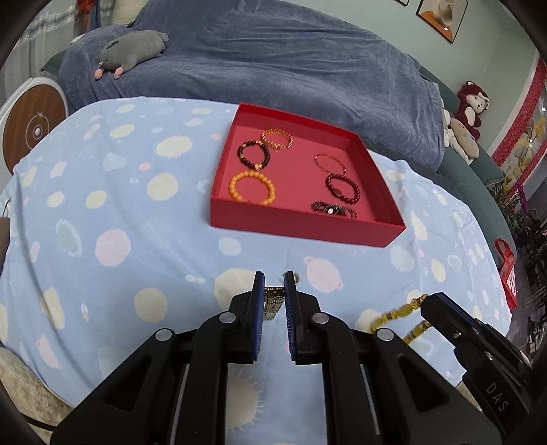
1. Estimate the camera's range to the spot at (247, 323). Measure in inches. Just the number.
3.1
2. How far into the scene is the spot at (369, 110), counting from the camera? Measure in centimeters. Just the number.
88.8
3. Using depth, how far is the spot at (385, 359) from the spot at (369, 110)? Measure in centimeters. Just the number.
113.5
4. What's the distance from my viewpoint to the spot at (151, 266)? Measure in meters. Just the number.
0.180
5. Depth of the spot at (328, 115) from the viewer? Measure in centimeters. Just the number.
82.6
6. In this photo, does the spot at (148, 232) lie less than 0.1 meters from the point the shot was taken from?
No.
